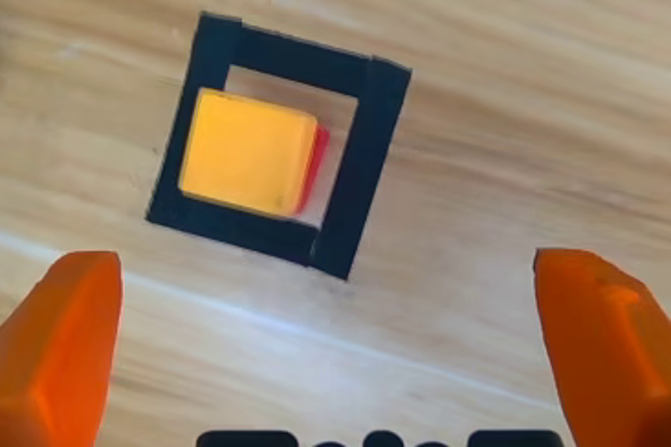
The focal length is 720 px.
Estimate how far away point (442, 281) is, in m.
0.335
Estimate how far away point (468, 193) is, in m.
0.330
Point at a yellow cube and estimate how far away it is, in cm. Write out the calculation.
Location: (250, 147)
Edge pixels: (187, 140), (309, 167)
Apparent size = sqrt((309 - 187)^2 + (167 - 140)^2) = 125 px
Actual size: about 4.5 cm
Depth = focal length * actual size / apparent size = 720 * 4.5 / 125 = 25.9 cm
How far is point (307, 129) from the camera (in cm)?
26.2
